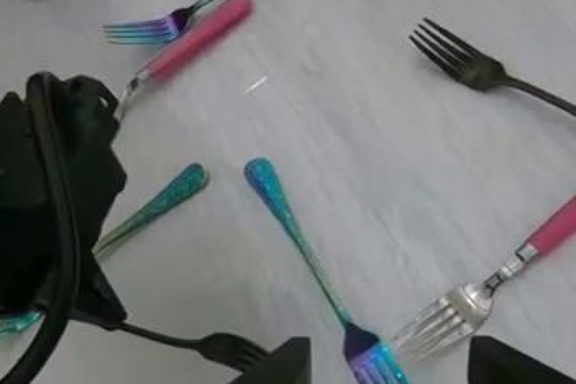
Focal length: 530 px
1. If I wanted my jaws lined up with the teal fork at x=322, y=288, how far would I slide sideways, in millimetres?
Left by 20 millimetres
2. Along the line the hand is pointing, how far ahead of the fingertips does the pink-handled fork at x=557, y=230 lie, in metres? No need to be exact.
0.20 metres
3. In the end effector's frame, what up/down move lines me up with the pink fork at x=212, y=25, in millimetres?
Up by 86 millimetres
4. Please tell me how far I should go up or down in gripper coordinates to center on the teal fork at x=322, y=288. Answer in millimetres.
Down by 73 millimetres
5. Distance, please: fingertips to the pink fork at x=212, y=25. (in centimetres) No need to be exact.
38 centimetres
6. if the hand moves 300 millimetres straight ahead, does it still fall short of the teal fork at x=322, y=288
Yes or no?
No
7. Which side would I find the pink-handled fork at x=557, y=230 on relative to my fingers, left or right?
Right
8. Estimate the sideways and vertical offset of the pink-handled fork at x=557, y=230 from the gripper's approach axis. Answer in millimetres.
Right by 116 millimetres, down by 32 millimetres
